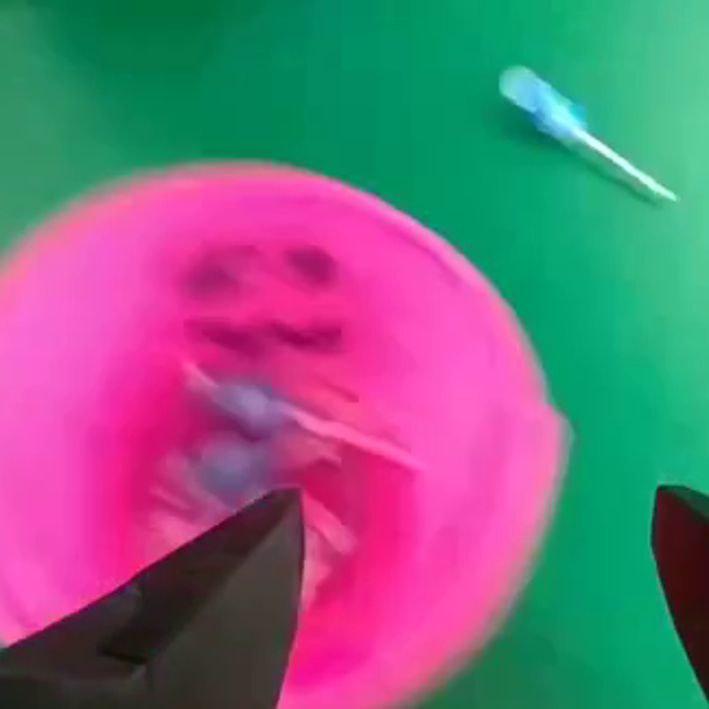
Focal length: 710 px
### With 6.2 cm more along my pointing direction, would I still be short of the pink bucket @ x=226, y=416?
yes

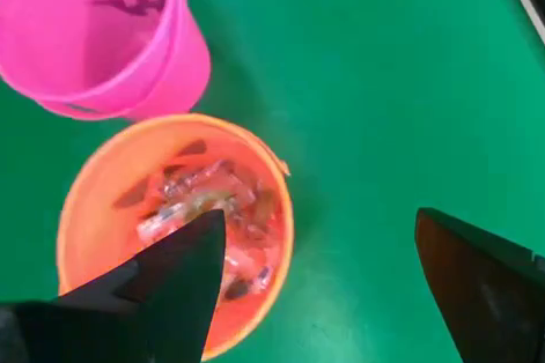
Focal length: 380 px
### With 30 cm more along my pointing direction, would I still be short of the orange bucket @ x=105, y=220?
no

